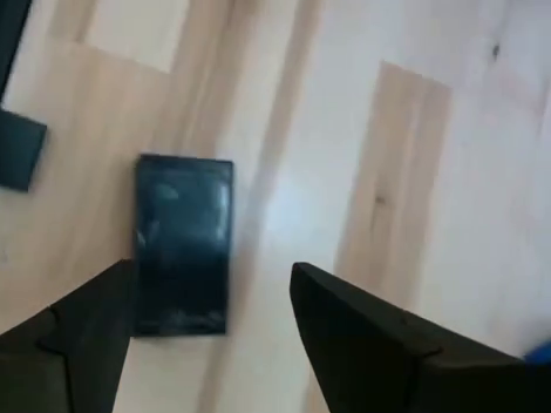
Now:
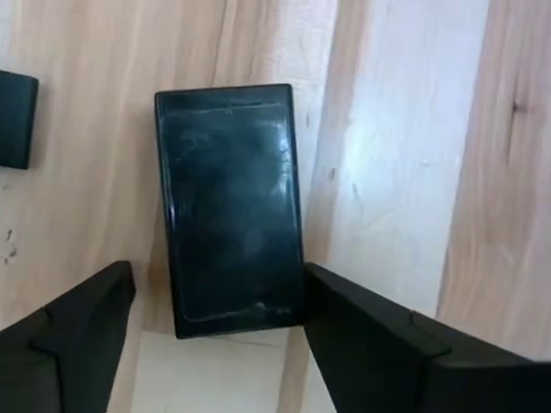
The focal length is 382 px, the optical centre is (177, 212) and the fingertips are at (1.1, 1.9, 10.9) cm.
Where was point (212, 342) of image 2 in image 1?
[153, 344]
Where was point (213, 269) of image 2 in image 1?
[163, 287]
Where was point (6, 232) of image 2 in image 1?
[0, 239]
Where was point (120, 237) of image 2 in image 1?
[93, 255]
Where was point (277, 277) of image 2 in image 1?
[214, 297]
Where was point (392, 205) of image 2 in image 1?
[294, 257]
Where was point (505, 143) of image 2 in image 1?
[371, 223]
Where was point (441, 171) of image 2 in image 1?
[327, 237]
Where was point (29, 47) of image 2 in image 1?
[44, 101]
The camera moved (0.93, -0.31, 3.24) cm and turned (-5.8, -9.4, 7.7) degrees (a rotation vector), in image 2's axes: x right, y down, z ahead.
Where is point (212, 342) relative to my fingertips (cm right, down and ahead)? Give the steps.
Match in image 1: (153, 344)
Lens distortion: small
With the camera's turn undone = (153, 344) rotated by (5.8, 9.4, -7.7) degrees = (230, 301)
Parallax in y = 301 - 342 = -41 px
Pixels from centre = 301 - 212 = 89 px
Depth = (focal length · move down - pixels from centre · move ahead) / parallax = (382 · (-0.31) - 89 · 3.24) / (-41) = (-118.42 - 288.36) / (-41) = -406.78 / (-41) = 9.9 cm
Right of the camera = (x - centre x) · depth / focal length = (212 - 177) · 9.9 / 382 = 0.9 cm
Down from the camera = (y - centre y) · depth / focal length = (342 - 212) · 9.9 / 382 = 3.4 cm
From the fingertips = (right, down, depth) - fingertips = (0.9, 3.4, 9.9) - (1.1, 1.9, 10.9) = (-0.2, 1.5, -1.0) cm
Between the fingers? maybe
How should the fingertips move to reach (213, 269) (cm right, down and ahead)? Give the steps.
Match in image 1: (163, 287)
Lens distortion: small
With the camera's turn undone = (163, 287) rotated by (5.8, 9.4, -7.7) degrees = (233, 245)
Parallax in y = 245 - 269 = -24 px
Pixels from centre = 245 - 212 = 33 px
Depth = (focal length · move down - pixels from centre · move ahead) / parallax = (382 · (-0.31) - 33 · 3.24) / (-24) = (-118.42 - 106.92) / (-24) = -225.34 / (-24) = 9.4 cm
Right of the camera = (x - centre x) · depth / focal length = (213 - 177) · 9.4 / 382 = 0.9 cm
Down from the camera = (y - centre y) · depth / focal length = (269 - 212) · 9.4 / 382 = 1.4 cm
From the fingertips = (right, down, depth) - fingertips = (0.9, 1.4, 9.4) - (1.1, 1.9, 10.9) = (-0.2, -0.5, -1.5) cm
Between the fingers? yes
